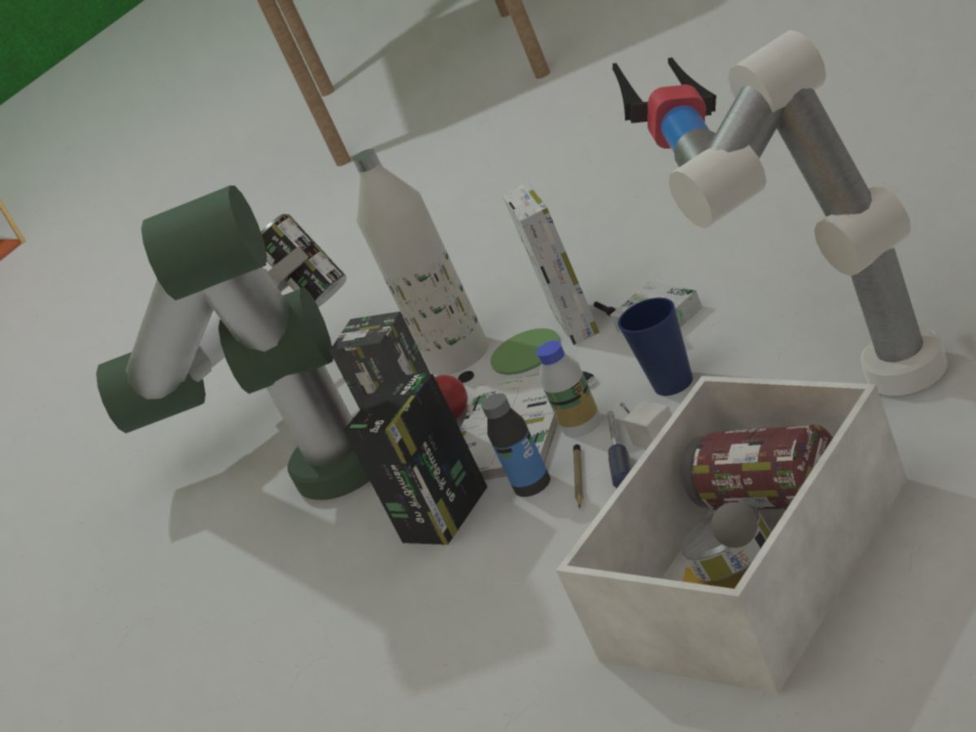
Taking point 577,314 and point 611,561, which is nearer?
point 611,561

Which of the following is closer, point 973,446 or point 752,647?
point 752,647

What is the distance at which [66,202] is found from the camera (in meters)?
3.404

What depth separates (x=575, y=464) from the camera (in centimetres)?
195.5

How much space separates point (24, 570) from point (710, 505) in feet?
3.245

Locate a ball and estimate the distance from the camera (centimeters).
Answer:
[734,525], 159.3 centimeters

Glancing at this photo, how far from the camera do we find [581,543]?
163.7 centimetres

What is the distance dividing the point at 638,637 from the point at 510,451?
36.5 cm

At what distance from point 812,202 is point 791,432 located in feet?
2.221

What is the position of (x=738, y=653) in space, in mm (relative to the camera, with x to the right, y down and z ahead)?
(224, 257, 1541)

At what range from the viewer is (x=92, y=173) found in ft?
11.457

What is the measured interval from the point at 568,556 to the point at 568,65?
1.532 meters

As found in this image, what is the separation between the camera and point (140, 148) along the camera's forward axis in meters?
3.508

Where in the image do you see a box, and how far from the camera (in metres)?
[551, 263], 2.136 metres

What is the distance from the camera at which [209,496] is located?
7.315ft

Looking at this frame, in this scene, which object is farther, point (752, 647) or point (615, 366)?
point (615, 366)

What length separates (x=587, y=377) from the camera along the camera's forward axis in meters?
2.097

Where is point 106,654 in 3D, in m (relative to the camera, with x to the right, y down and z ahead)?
(-0.446, 0.338, 2.016)

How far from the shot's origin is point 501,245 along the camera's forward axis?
8.232 feet
